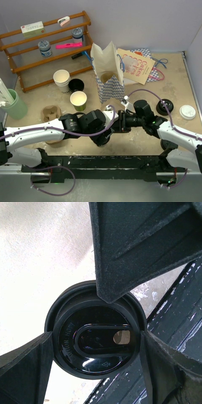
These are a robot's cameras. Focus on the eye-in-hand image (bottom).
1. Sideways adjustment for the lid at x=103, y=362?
Right 0.4 cm.
